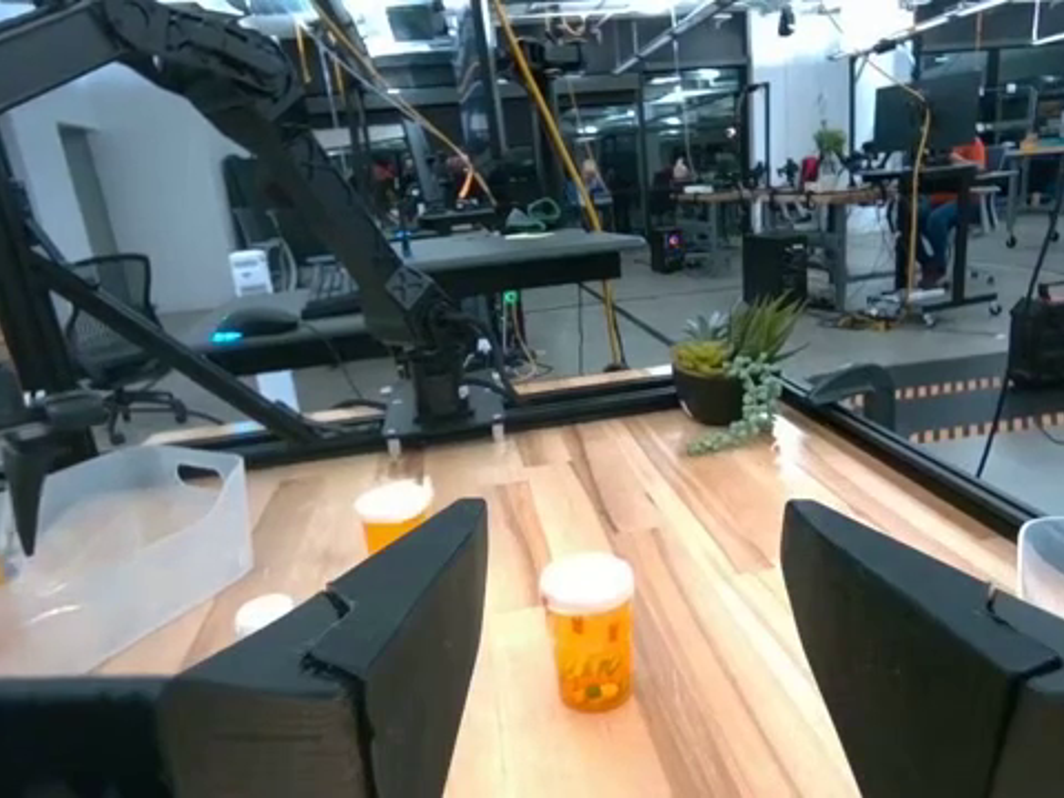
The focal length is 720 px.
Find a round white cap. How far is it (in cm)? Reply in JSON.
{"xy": [395, 499], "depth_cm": 47.2}
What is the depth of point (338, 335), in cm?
112.2
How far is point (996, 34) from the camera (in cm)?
451.5
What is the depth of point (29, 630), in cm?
39.7
